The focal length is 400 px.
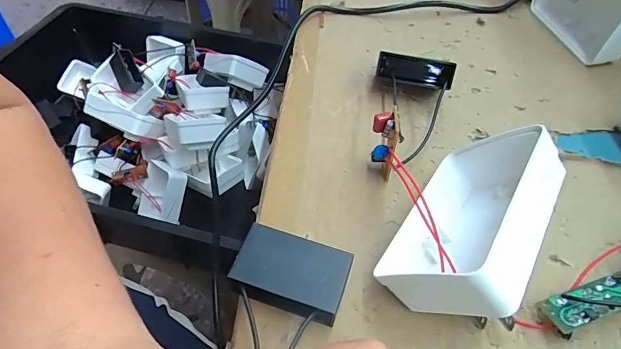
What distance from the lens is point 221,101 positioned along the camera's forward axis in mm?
494

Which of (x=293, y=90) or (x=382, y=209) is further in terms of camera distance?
(x=293, y=90)

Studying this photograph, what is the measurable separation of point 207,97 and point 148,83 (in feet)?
0.31

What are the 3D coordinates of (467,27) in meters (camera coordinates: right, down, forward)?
(0.129, -0.120, 0.329)

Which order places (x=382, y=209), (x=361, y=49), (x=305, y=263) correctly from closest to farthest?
(x=305, y=263) < (x=382, y=209) < (x=361, y=49)

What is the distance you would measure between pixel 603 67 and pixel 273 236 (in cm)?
28.8

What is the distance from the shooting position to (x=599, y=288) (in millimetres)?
177

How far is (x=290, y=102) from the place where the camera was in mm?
260

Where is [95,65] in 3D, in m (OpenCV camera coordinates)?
(-0.334, -0.170, 0.622)

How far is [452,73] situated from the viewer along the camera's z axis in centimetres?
25.1

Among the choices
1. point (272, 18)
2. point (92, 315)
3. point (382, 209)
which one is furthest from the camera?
point (272, 18)

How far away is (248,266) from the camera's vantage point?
0.558 feet

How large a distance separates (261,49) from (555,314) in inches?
19.96

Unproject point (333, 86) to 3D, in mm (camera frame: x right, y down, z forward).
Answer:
(16, -61, 274)

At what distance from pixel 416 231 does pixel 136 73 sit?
44.6cm

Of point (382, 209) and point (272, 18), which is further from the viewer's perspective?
point (272, 18)

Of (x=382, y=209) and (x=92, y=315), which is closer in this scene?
(x=92, y=315)

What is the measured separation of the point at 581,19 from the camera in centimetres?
32.8

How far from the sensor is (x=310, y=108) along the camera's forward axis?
263mm

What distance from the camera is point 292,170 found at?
229 mm

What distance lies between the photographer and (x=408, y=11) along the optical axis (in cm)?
33.2

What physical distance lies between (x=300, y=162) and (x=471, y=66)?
159 millimetres

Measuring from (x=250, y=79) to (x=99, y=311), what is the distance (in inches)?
16.45
